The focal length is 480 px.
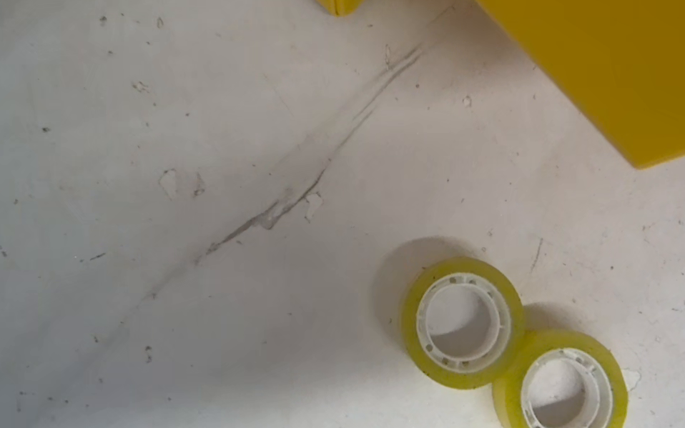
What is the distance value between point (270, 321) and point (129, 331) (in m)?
0.05

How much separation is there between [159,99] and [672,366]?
235 mm

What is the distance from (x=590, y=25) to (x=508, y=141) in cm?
10.6

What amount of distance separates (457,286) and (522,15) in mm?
104

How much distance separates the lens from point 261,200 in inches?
7.90

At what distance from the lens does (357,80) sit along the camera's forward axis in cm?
20.6

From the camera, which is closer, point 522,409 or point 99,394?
point 522,409

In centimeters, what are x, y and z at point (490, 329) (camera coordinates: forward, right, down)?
(18.3, 5.9, 4.3)

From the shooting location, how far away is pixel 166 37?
212mm

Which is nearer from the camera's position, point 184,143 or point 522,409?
point 522,409

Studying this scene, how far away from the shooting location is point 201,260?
198mm

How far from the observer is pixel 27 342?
0.644ft

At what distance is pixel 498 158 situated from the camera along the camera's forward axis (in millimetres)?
199

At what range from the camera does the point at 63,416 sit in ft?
0.63

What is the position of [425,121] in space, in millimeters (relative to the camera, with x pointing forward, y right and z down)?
(203, 36, -36)

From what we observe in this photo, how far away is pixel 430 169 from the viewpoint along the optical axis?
0.655 feet

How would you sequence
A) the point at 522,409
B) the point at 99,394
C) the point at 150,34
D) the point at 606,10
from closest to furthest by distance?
1. the point at 606,10
2. the point at 522,409
3. the point at 99,394
4. the point at 150,34

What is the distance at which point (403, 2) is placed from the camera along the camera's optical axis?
0.691 feet

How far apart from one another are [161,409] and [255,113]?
0.373ft

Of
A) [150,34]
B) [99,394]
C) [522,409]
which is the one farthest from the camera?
[150,34]

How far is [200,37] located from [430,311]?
13.9cm

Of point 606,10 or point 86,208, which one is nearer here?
point 606,10

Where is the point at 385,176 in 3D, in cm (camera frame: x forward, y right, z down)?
(20.0, 1.8, -1.4)
